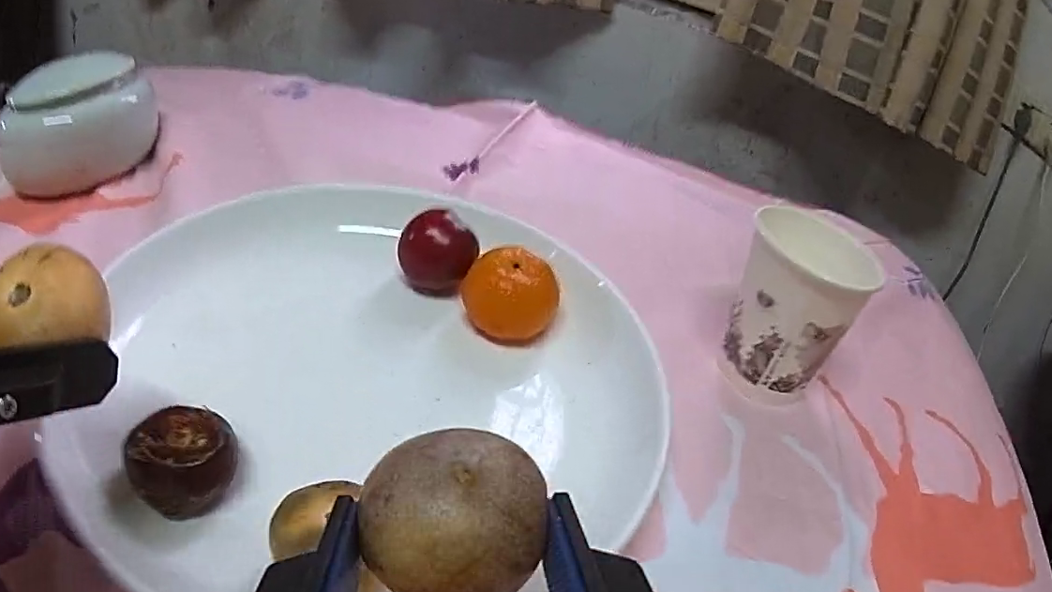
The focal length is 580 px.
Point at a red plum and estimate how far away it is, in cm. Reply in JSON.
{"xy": [435, 250], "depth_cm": 27.5}
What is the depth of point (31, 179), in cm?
32.2
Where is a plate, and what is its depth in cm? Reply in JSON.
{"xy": [313, 352], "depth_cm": 25.5}
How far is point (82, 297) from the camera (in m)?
0.13
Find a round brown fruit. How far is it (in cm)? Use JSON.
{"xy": [452, 519], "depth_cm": 10.5}
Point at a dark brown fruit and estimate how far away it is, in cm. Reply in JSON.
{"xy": [180, 462], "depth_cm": 17.3}
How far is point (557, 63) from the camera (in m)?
0.82
